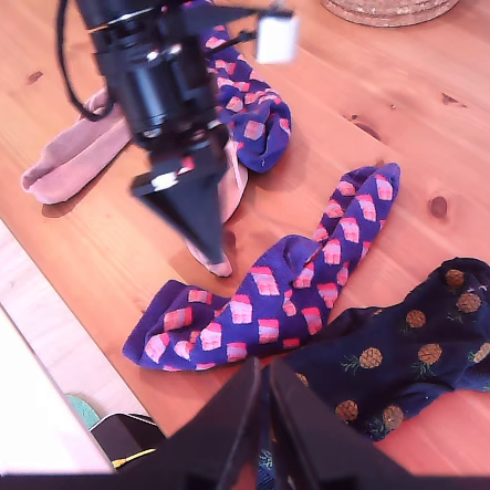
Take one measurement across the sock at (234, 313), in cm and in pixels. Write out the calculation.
Real size ≈ 22.3 cm
Endpoints: (147, 366), (383, 223)
Apparent size = √((383 - 147)² + (366 - 223)²) = 276 px
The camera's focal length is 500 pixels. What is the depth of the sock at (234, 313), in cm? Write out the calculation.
Distance from the camera = focal length · real size / apparent size = 500 · 22.3 / 276 = 40.4 cm
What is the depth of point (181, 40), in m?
0.279
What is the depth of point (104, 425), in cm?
36.5
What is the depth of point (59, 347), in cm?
40.2
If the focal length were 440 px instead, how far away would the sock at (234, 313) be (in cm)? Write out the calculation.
Distance from the camera = focal length · real size / apparent size = 440 · 22.3 / 276 = 35.6 cm
